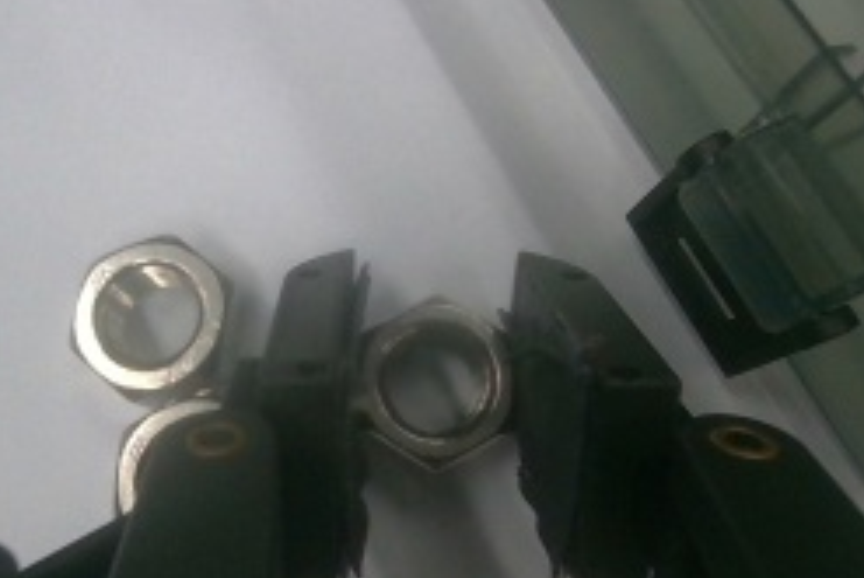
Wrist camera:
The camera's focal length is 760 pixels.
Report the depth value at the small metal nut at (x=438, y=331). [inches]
3.6 in
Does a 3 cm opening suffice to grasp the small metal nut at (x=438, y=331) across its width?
yes
